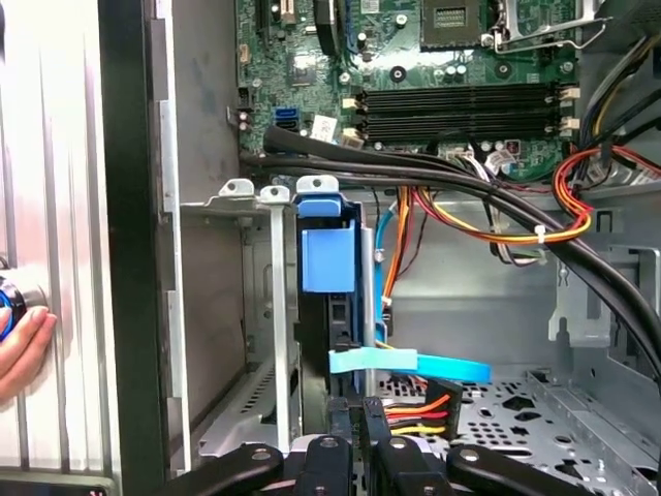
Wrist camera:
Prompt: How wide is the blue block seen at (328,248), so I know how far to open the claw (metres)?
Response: The blue block seen at (328,248): about 0.022 m.

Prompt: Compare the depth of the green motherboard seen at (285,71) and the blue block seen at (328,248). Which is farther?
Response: The green motherboard is further.

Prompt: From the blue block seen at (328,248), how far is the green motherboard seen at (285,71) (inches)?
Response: It's about 7.6 in.

